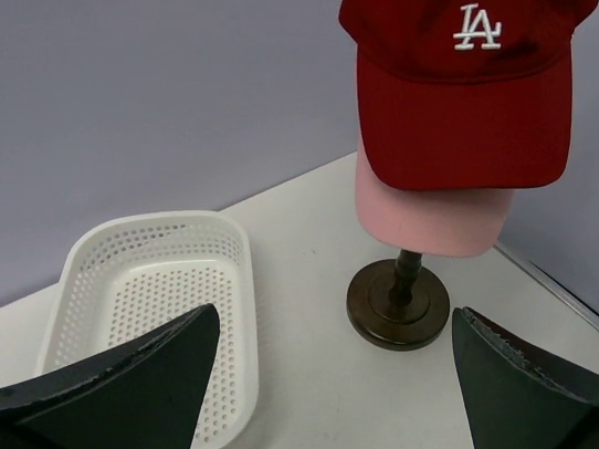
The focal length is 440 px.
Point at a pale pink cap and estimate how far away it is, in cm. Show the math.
Position in the image: (435, 222)
Opposite edges: (355, 185), (499, 233)
Span in the image = sqrt((499 - 355)^2 + (233 - 185)^2) = 152 px
True span: about 12.4 cm
Distance = focal length * true span / span in the image = 440 * 12.4 / 152 = 35.9 cm
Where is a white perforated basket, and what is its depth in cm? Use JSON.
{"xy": [136, 272], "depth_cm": 66.0}
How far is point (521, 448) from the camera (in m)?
0.09
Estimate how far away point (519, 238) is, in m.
0.78
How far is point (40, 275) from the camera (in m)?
0.63
